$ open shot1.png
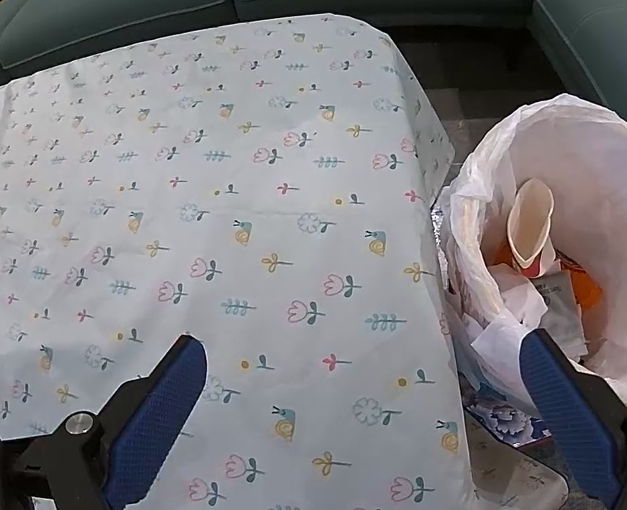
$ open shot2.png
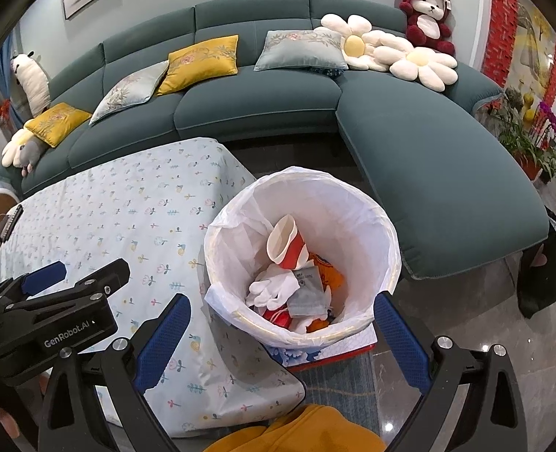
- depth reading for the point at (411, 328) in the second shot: 75 millimetres
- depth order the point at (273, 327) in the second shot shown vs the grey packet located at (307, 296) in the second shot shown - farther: The grey packet located at (307, 296) in the second shot shown
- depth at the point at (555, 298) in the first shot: 370 millimetres
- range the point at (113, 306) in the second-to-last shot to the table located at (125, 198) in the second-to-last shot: 100 millimetres
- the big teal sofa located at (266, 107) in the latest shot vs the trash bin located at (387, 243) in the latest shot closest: The trash bin
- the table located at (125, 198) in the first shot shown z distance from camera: 333 millimetres
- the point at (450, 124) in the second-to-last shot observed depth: 904 millimetres
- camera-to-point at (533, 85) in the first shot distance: 939 millimetres
